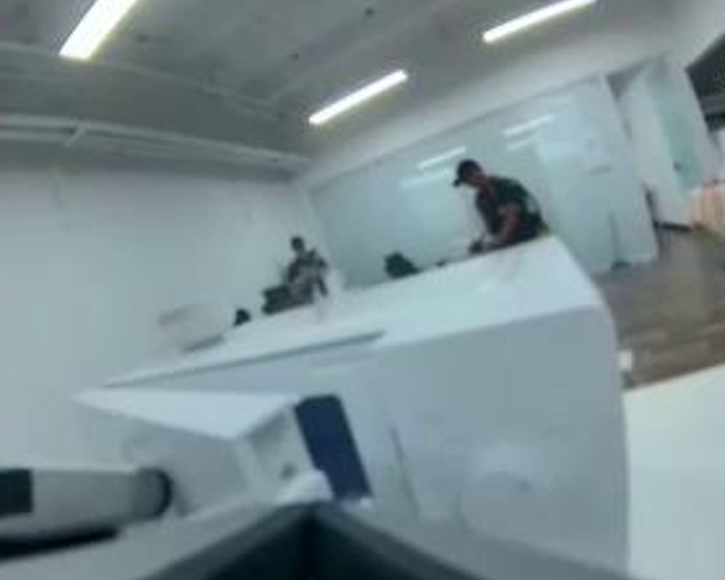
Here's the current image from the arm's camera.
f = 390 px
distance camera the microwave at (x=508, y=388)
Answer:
About 14.8 cm.
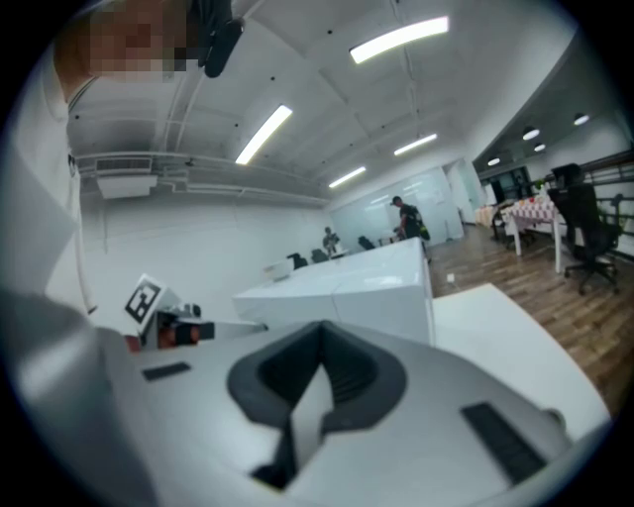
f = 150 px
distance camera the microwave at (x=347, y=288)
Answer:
About 17.0 cm.
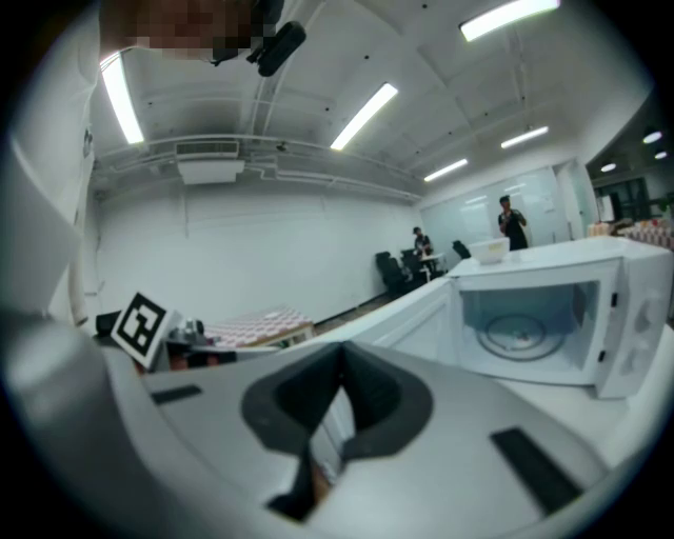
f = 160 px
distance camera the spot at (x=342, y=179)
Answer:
About 311.2 cm.
